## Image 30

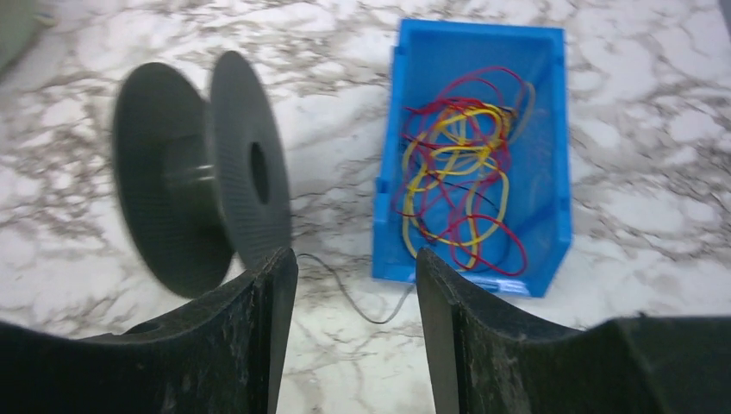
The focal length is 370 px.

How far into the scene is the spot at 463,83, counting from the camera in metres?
0.400

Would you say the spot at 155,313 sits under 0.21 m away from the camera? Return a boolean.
false

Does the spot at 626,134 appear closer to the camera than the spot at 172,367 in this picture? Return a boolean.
false

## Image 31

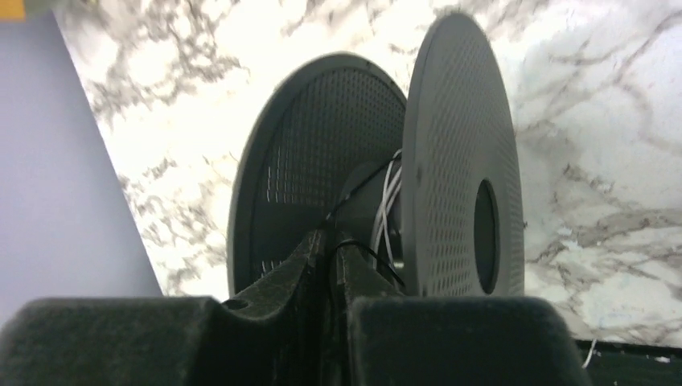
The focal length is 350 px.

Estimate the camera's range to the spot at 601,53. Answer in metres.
0.201

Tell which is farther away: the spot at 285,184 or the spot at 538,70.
spot at 538,70

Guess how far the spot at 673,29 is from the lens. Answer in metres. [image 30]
0.464

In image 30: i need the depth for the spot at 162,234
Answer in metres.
0.267

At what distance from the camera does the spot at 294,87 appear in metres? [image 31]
0.152

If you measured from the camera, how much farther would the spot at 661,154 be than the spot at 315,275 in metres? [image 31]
0.088

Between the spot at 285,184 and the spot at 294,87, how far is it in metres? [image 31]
0.043

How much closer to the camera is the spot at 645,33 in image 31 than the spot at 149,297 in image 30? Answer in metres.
0.209

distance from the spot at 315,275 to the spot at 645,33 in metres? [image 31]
0.222

